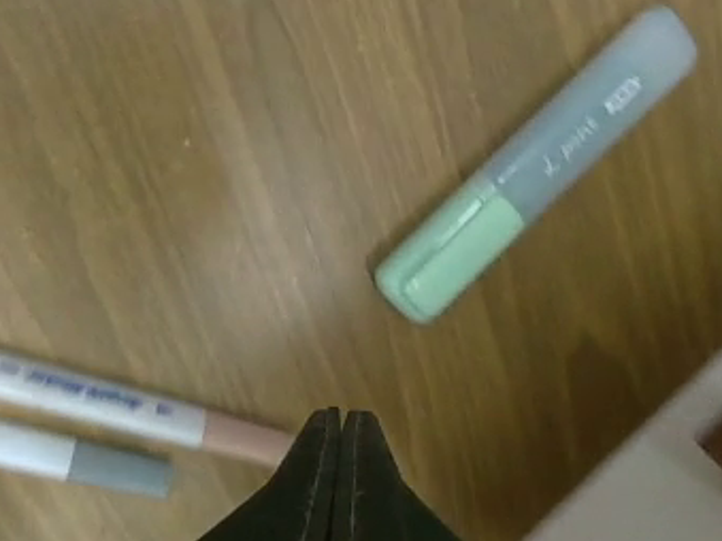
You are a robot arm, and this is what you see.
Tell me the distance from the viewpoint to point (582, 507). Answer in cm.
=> 20.7
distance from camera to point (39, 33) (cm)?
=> 21.8
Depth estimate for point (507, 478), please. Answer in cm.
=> 29.7
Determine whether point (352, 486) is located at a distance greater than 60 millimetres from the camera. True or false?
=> true
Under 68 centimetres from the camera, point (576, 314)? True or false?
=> true
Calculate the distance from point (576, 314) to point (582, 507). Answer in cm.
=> 9.0
